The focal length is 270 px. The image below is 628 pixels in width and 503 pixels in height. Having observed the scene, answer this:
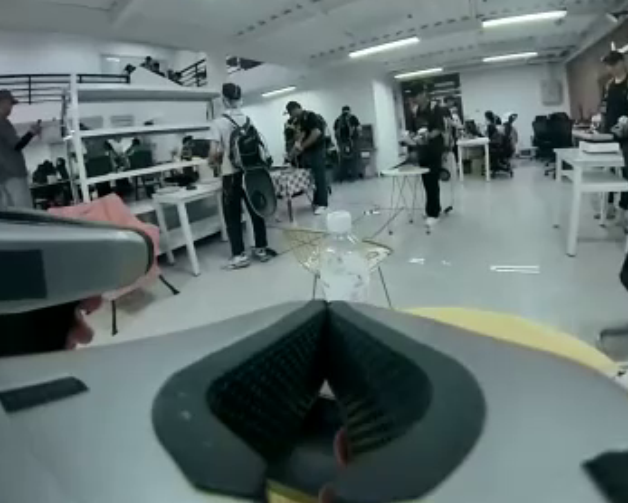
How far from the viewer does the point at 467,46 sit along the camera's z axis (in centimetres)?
378.7

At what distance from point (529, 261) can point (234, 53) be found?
4792 millimetres

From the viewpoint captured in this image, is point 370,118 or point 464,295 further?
point 370,118

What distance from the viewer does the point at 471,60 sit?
3906 mm

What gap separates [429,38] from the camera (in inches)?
144.93

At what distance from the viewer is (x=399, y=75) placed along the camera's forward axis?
4.603 meters

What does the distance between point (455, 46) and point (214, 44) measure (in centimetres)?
445.2

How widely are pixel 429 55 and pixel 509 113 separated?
6.628 ft

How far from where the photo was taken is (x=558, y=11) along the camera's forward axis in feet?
5.998

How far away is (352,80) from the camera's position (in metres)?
4.534

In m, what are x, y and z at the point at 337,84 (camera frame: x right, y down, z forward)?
(0.457, -3.266, 4.680)

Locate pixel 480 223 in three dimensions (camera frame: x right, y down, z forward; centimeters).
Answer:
(183.7, -22.8, 275.6)

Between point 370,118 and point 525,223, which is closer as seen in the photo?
point 525,223

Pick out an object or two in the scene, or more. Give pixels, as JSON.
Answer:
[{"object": "clear water bottle", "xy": [337, 259]}]

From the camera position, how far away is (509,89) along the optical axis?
13.098 ft

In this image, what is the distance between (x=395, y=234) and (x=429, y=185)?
2.240ft

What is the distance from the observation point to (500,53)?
3.631 meters

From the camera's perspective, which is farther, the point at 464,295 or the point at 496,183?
the point at 496,183
